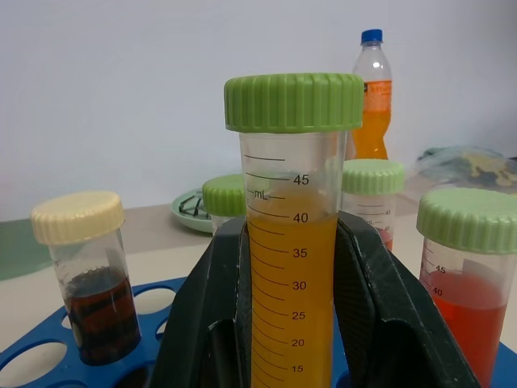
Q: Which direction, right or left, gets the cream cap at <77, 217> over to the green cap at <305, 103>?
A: right
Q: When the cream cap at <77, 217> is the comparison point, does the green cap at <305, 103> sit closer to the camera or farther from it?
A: closer
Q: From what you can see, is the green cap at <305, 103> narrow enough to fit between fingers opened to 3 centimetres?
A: yes
